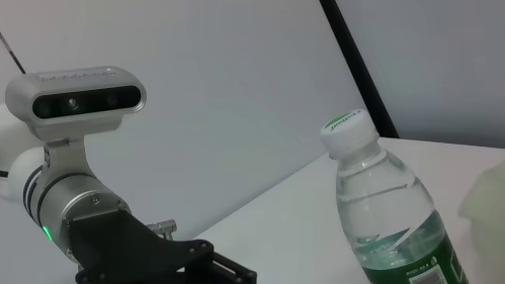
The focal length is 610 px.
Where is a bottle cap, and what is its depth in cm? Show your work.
Pixel: (350, 131)
Endpoints: (325, 144), (371, 121)
Size in the image = sqrt((371 - 325)^2 + (144 - 121)^2) = 51 px
Real size: about 3.1 cm
Distance from the camera = focal length * real size / size in the image = 610 * 3.1 / 51 = 37.1 cm
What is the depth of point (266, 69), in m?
0.854
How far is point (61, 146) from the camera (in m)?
0.449
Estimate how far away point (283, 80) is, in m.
0.866
